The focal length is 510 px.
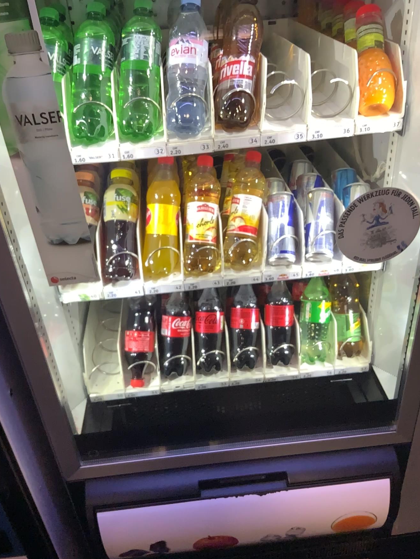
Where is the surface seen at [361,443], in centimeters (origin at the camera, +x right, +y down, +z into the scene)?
(30, 33, 103)

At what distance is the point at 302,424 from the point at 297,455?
2.5 inches

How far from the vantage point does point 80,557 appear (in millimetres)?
1240

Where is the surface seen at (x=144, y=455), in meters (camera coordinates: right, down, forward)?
(-0.13, 0.35, 1.01)

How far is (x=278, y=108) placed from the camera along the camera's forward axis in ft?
3.13

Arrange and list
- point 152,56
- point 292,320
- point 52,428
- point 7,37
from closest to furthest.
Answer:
1. point 7,37
2. point 152,56
3. point 52,428
4. point 292,320

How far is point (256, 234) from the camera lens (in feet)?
3.37

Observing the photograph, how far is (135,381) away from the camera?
1.13m

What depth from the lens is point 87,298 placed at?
3.46 feet

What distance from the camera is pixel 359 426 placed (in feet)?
3.35

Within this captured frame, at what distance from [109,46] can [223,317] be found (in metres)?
0.60

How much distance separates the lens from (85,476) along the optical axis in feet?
3.29

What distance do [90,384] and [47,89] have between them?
2.33 ft

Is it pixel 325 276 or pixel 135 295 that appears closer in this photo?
pixel 135 295

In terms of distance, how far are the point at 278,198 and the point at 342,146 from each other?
0.26 metres

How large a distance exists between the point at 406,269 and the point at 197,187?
1.44 feet

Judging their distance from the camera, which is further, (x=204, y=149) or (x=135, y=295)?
(x=135, y=295)

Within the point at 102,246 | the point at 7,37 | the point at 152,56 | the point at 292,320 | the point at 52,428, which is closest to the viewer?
the point at 7,37

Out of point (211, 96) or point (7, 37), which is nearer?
point (7, 37)

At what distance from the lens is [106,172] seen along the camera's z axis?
1.08m

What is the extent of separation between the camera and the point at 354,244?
0.81m

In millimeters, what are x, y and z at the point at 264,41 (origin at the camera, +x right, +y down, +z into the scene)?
(105, -464, 997)

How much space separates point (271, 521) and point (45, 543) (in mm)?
446
